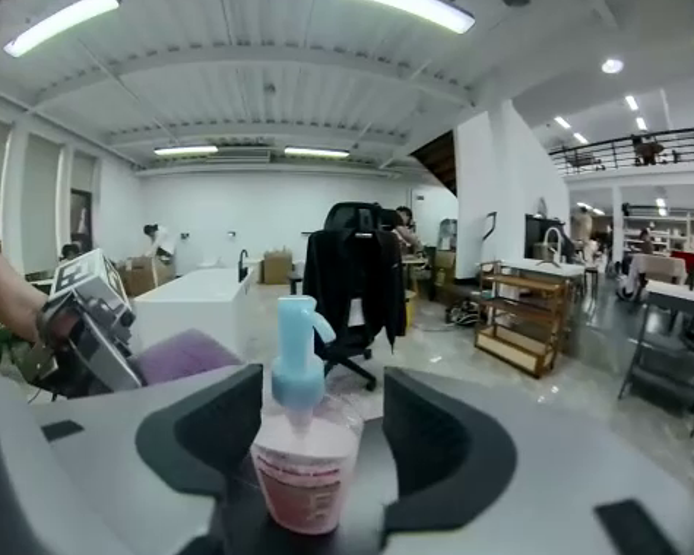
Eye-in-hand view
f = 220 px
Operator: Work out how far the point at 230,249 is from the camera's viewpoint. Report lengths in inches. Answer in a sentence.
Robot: Measured from the camera, the point at 230,249 is 182.8 in away.
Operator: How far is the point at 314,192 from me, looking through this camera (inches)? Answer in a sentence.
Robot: From where the picture was taken, the point at 314,192 is about 189.7 in away.
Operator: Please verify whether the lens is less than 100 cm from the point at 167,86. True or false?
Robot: false
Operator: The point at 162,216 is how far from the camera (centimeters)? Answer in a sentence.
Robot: The point at 162,216 appears at a camera distance of 399.3 cm.
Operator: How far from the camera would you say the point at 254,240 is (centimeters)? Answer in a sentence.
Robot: Looking through the camera, the point at 254,240 is about 475.7 cm away.
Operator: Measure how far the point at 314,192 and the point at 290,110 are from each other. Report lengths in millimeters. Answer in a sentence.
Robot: The estimated distance from the point at 290,110 to the point at 314,192 is 2143 mm.
